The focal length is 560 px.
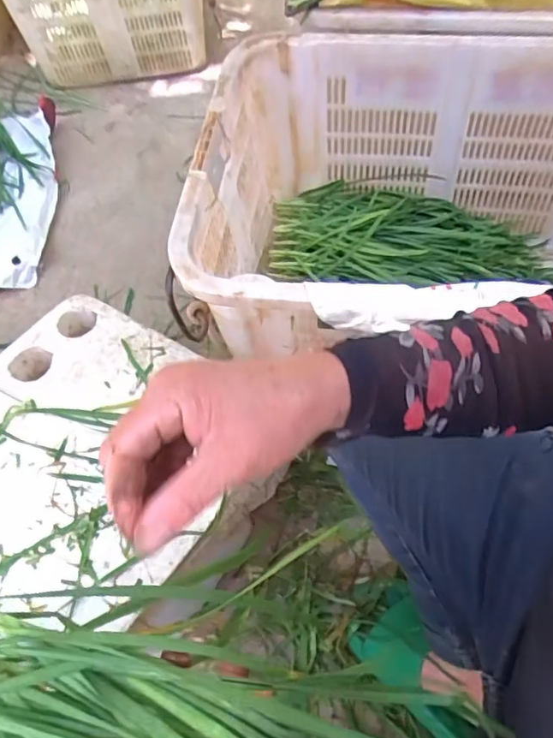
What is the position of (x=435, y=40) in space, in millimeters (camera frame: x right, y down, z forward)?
(231, -471, 795)

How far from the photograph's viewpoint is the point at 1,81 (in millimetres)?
1379

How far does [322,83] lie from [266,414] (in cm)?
73.1

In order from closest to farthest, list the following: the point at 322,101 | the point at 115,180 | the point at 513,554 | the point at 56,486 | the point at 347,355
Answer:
the point at 347,355, the point at 513,554, the point at 56,486, the point at 322,101, the point at 115,180

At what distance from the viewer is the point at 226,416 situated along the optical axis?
0.864 feet

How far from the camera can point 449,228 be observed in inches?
38.56

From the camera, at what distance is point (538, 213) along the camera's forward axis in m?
0.99

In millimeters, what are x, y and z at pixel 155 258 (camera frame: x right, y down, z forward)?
(-225, -209, 1078)

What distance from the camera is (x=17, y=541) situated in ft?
1.96

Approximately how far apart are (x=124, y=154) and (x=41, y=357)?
671 mm

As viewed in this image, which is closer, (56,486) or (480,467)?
(480,467)

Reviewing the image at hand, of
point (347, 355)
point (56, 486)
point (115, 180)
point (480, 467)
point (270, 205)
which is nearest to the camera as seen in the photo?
point (347, 355)

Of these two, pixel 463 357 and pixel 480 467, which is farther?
pixel 480 467

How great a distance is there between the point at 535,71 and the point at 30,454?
33.39 inches

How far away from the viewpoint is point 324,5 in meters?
0.84

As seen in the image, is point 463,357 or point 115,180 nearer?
point 463,357

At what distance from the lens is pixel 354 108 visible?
2.862ft

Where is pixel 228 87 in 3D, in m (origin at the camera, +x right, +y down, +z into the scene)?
(-0.062, -0.377, 0.761)

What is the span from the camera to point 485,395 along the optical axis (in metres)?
0.33

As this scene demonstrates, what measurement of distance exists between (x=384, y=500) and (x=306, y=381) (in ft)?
0.89

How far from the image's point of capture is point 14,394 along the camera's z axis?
2.266ft

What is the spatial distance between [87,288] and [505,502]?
0.85 metres

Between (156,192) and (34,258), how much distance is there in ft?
0.89
